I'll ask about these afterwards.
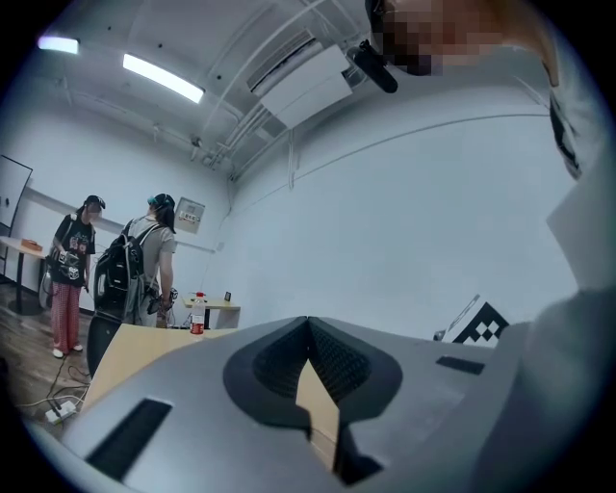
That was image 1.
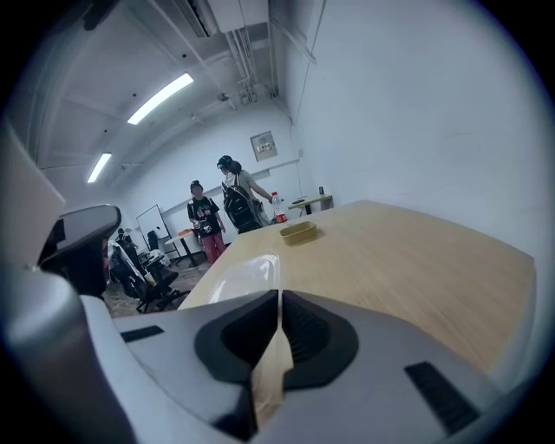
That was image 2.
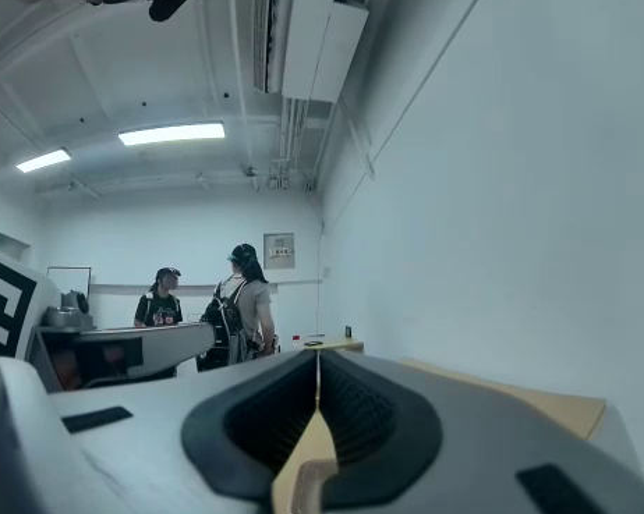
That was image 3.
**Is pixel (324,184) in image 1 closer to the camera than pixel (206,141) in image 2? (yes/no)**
Yes.

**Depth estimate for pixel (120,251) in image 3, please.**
2.64 metres.

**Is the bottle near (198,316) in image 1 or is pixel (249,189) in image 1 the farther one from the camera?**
Pixel (249,189) in image 1.

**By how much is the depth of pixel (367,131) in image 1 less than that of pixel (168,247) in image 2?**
1.99 metres.

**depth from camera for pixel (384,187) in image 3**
1.44 metres.

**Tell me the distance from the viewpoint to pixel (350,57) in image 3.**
1.25 metres.

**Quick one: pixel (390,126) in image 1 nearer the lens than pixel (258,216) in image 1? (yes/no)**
Yes.

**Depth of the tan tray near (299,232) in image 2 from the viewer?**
0.55 metres.

